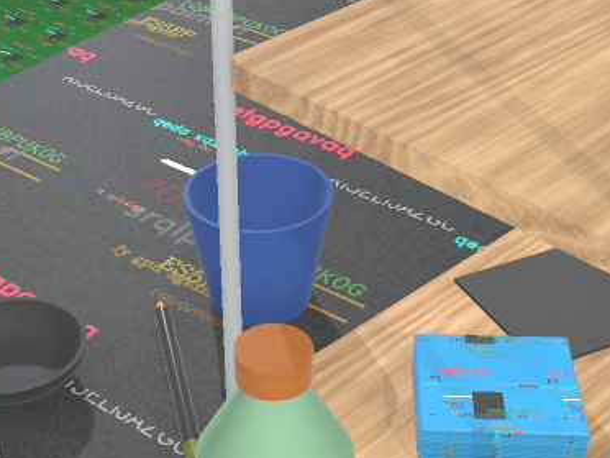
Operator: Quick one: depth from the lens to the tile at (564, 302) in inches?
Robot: 29.8 inches
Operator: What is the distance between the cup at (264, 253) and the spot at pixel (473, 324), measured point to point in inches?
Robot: 5.2 inches
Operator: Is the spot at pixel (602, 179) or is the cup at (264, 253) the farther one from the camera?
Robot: The cup at (264, 253)
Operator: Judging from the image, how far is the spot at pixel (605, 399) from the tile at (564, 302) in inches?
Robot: 3.3 inches
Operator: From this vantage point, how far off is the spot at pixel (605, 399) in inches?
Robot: 27.2 inches
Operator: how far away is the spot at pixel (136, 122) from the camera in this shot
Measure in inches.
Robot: 38.4 inches
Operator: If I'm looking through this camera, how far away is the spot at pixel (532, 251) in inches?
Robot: 31.7 inches
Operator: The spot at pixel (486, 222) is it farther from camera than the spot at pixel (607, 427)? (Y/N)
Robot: Y
